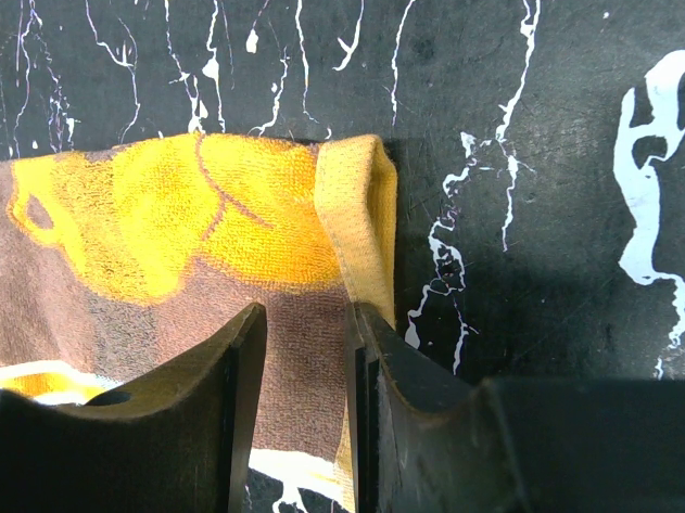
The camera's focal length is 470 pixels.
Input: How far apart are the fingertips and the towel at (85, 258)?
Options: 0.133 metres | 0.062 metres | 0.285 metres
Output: 0.133 metres
